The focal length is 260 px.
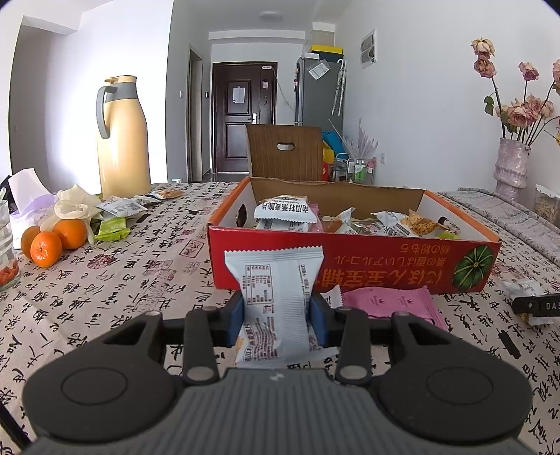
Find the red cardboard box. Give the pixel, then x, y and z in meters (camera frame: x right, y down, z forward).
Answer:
[350,261], at (0.068, 0.026, 0.238)

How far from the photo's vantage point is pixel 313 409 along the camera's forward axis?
4.6 cm

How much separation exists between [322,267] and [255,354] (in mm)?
127

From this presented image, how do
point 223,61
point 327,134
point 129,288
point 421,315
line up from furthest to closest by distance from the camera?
point 223,61 > point 327,134 > point 129,288 > point 421,315

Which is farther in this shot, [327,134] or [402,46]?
[327,134]

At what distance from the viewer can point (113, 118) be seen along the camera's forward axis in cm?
48.2

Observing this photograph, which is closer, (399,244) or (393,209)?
(399,244)

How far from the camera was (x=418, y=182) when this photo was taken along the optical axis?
1.437 meters

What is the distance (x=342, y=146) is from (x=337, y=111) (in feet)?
2.060

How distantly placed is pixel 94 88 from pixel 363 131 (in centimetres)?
302.6

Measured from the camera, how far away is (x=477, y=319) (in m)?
0.208

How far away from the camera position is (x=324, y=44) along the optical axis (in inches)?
120.05

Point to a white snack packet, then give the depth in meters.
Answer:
(277, 277), 0.152 meters

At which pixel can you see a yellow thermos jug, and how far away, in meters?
(123, 137), 0.510 meters

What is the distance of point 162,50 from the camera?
6.795ft

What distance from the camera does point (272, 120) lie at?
4516 mm

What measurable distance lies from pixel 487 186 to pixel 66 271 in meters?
1.339

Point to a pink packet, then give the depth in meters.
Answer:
[385,301], 0.218 meters

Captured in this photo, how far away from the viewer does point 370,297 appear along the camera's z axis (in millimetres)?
225

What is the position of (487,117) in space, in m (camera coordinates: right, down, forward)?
(0.908, -0.502, 0.773)

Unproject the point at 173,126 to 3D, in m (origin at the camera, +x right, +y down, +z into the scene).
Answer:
(-1.218, -1.241, 2.701)
